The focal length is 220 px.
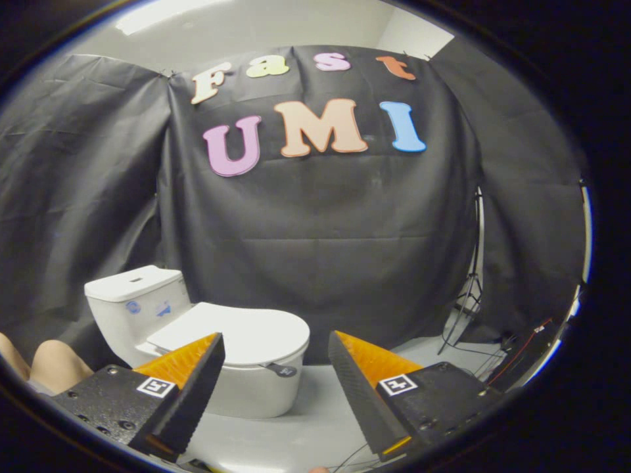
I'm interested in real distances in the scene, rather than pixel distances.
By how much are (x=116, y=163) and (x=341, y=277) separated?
2.684 ft

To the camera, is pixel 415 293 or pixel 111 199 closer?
pixel 111 199

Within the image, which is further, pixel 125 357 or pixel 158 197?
pixel 158 197

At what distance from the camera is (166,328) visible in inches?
13.17

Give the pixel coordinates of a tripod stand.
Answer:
(470, 295)

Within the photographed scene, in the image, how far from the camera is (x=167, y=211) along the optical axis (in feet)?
1.92

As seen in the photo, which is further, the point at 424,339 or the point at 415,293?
the point at 424,339

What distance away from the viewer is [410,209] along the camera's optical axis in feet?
1.90

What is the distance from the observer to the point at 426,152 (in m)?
0.55

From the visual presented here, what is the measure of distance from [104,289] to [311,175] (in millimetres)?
608

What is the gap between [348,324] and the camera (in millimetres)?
633

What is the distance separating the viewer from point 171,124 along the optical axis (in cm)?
57.8

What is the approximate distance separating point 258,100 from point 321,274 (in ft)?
2.22

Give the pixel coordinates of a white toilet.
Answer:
(244,394)

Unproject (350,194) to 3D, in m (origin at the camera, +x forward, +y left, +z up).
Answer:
(0.587, -0.098, 0.133)

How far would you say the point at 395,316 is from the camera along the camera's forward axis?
2.069 ft

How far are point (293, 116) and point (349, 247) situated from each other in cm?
48.0

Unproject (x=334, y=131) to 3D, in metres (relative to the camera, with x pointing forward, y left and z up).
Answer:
(0.557, -0.068, 0.350)

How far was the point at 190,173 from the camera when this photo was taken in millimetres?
605
